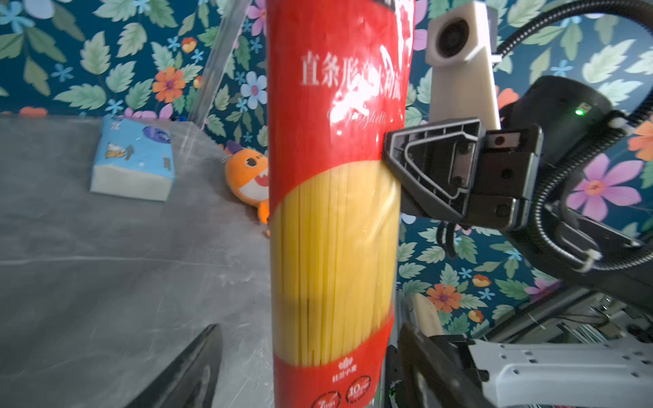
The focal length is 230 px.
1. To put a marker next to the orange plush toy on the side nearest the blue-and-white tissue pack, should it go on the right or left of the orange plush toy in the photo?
left
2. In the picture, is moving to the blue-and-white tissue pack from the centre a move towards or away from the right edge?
away from
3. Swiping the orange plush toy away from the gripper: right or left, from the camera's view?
left
